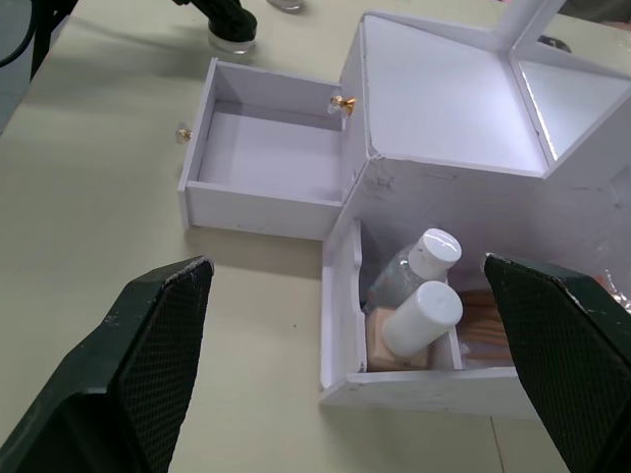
The distance from the camera to the point at (x=116, y=313) is 7 centimeters.
The range from the camera to the point at (x=343, y=463) is 25 centimeters.
The point at (x=2, y=193) appears at a camera distance of 29 centimeters.
Looking through the camera, the point at (x=400, y=439) is about 27 centimeters away.
The camera depth at the point at (x=491, y=458) is 27 centimeters.
